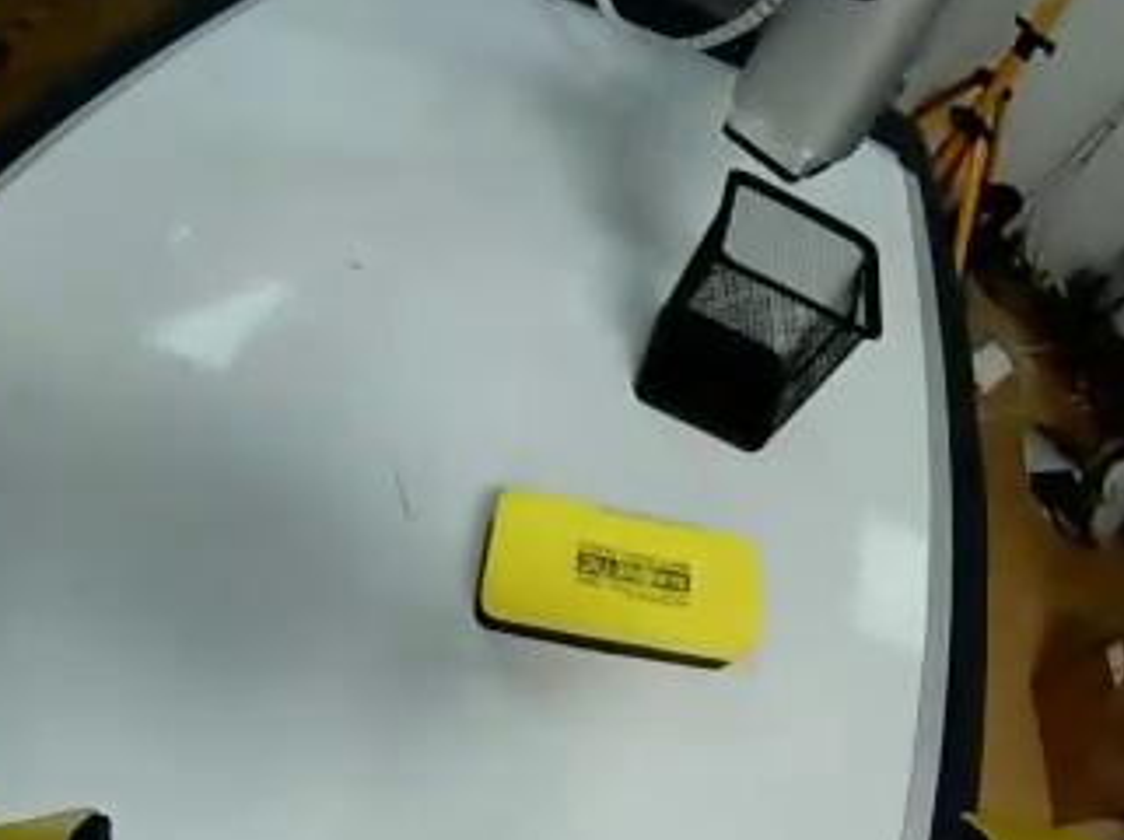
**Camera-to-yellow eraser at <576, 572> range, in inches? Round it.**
It's about 11 inches away.

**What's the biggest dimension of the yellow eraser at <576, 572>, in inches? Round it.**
I'd say 4 inches.

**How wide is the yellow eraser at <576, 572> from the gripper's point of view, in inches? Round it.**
About 2 inches across.

